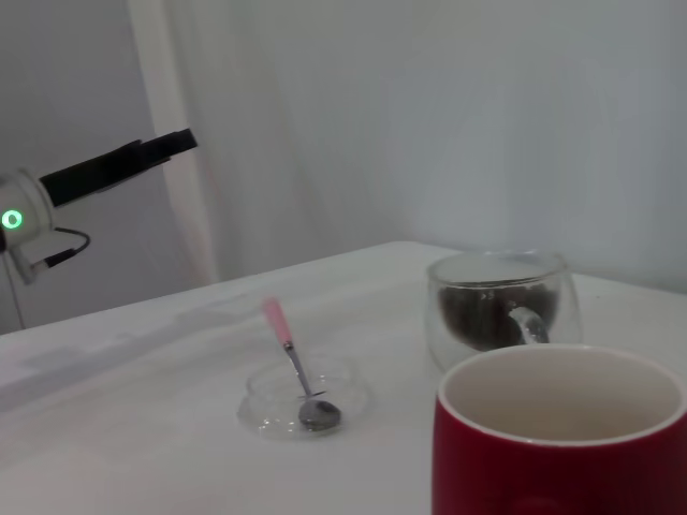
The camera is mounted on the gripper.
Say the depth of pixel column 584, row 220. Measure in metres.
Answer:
0.600
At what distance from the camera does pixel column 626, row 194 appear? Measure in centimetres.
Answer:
55.9
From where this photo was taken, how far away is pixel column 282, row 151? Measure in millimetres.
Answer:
988
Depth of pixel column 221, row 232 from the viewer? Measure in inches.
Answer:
50.2
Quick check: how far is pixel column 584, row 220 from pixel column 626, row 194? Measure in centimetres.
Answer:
5.0
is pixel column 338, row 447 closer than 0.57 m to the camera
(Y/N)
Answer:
Y
